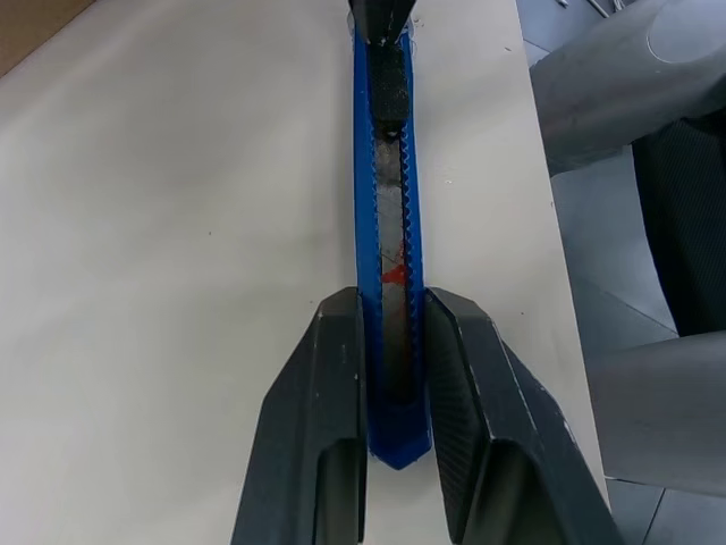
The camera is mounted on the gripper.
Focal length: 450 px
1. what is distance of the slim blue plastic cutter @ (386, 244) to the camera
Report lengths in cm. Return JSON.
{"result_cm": 10.0}
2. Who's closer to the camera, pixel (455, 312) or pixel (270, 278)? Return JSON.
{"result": "pixel (455, 312)"}
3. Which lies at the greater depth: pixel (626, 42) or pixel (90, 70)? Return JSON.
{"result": "pixel (626, 42)"}
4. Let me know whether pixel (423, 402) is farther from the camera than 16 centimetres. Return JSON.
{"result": false}
